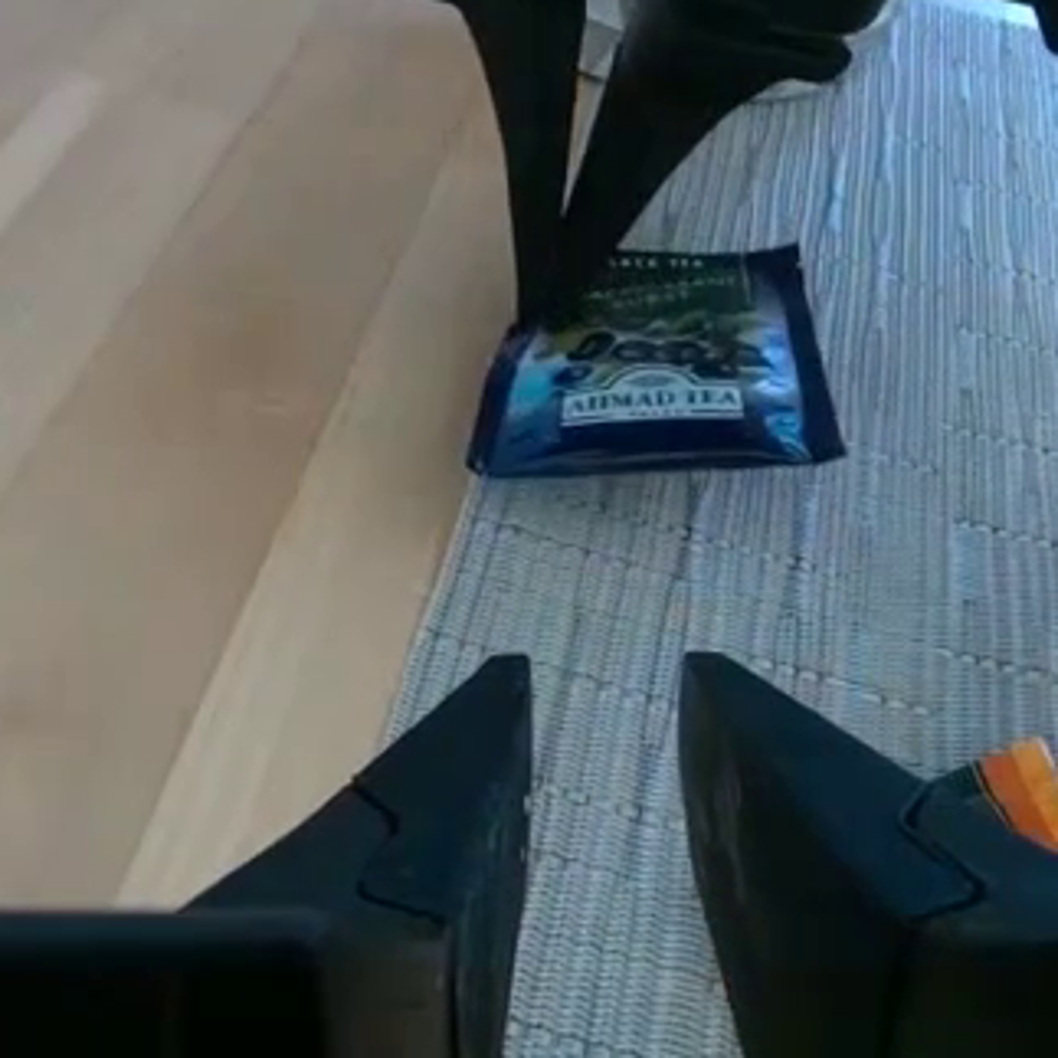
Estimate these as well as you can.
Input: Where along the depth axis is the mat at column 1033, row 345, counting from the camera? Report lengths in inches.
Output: 9.4 inches
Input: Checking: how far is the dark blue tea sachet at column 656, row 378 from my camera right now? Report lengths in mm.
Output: 211 millimetres
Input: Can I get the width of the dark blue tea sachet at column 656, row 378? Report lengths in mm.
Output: 69 millimetres
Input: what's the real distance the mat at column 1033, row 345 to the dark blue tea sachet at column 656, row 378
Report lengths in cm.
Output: 9.4 centimetres
